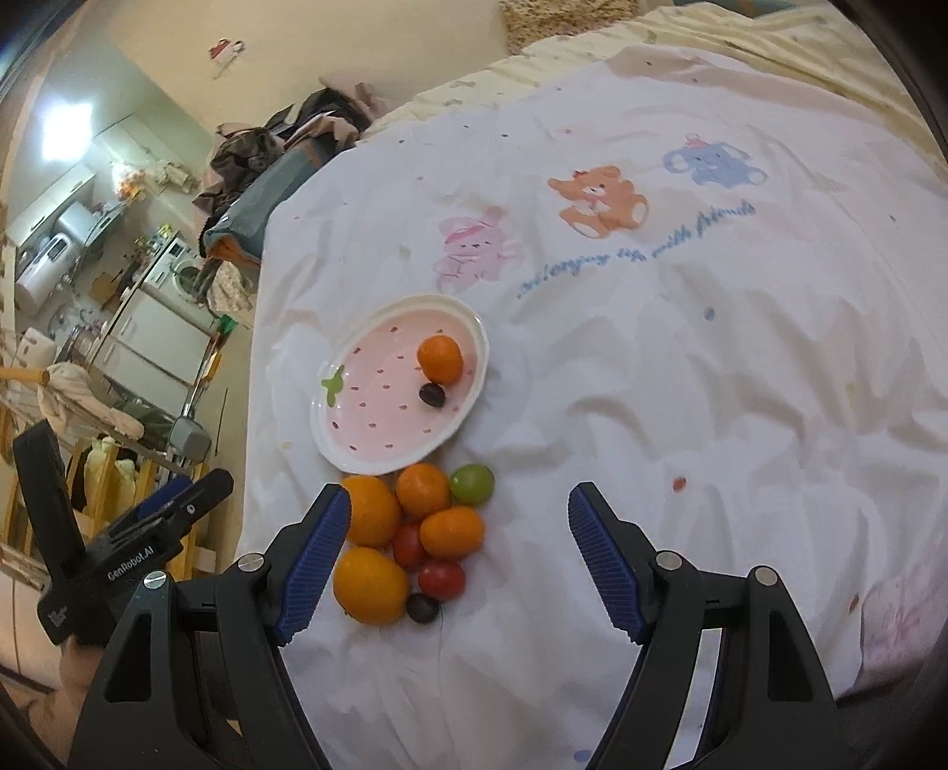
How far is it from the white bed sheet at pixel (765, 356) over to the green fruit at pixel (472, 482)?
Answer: 23.2 cm
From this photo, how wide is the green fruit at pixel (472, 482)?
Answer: Around 3.2 cm across.
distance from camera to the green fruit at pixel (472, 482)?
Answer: The green fruit at pixel (472, 482) sits about 25.7 cm away.
